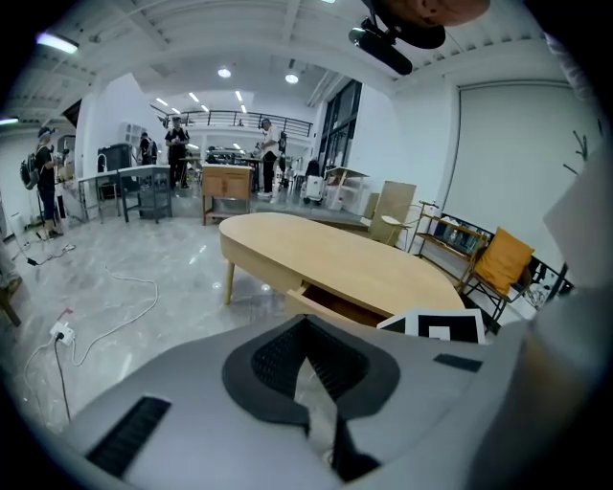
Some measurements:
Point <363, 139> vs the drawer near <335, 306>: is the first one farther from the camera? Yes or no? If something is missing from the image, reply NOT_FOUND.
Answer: Yes.
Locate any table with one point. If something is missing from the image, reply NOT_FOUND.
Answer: <325, 253>
